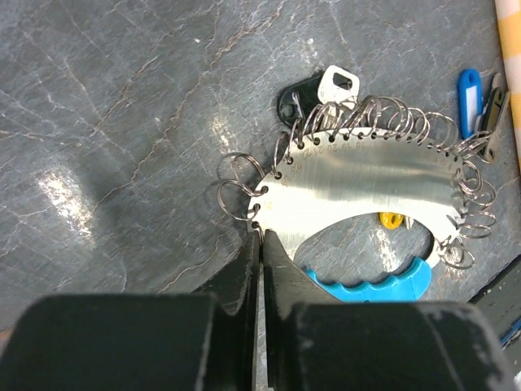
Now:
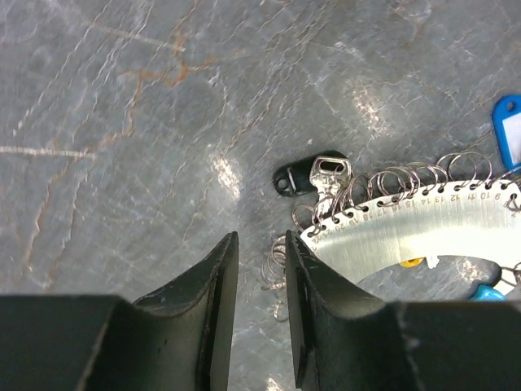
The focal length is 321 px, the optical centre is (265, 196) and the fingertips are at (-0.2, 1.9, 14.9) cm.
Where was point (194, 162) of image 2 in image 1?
[172, 59]
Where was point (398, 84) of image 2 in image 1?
[398, 30]
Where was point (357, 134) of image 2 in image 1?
[361, 73]
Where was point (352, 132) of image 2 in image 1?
[356, 69]
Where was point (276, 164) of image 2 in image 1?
[277, 87]
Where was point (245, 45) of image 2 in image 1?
out of view
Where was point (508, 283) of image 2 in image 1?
[438, 255]
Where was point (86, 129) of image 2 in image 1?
out of view
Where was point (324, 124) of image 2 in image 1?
[333, 52]
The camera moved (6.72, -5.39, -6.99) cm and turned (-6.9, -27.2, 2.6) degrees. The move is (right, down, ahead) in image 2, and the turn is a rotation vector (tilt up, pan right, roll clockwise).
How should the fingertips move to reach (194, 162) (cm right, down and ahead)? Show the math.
In image 1: (172, 59)
Lens distortion: small
Corrected for the turn = (172, 59) rotated by (6.9, 27.2, -2.6) degrees = (320, 16)
Parallax in y = 16 - 162 = -146 px
Pixels from centre = 16 - 196 = -180 px
Depth = (focal length * move down - pixels from centre * move ahead) / parallax = (321 * (-5.39) - (-180) * (-6.99)) / (-146) = (-1730.19 - 1258.2) / (-146) = -2988.39 / (-146) = 20.5 cm
Right of the camera = (x - centre x) * depth / focal length = (194 - 265) * 20.5 / 321 = -4.5 cm
Down from the camera = (y - centre y) * depth / focal length = (162 - 196) * 20.5 / 321 = -2.2 cm
Offset = (right, down, depth) - fingertips = (-4.5, -2.2, 20.5) - (-0.2, 1.9, 14.9) = (-4.3, -4.1, 5.6) cm
Would closing now pinch that exact spot? no
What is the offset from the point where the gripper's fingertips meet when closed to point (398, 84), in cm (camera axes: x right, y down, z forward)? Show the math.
In image 1: (398, 30)
Lens distortion: small
Corrected for the turn = (398, 30) rotated by (6.9, 27.2, -2.6) degrees = (660, -129)
Parallax in x = 660 - 398 = 262 px
Pixels from centre = 660 - 265 = 395 px
Depth = (focal length * move right - pixels from centre * move ahead) / parallax = (321 * 6.72 - 395 * (-6.99)) / 262 = (2157.12 - (-2761.05)) / 262 = 4918.17 / 262 = 18.8 cm
Right of the camera = (x - centre x) * depth / focal length = (398 - 265) * 18.8 / 321 = 7.8 cm
Down from the camera = (y - centre y) * depth / focal length = (84 - 196) * 18.8 / 321 = -6.6 cm
Offset = (right, down, depth) - fingertips = (7.8, -6.6, 18.8) - (-0.2, 1.9, 14.9) = (8.0, -8.5, 3.9) cm
Would closing now pinch that exact spot? no
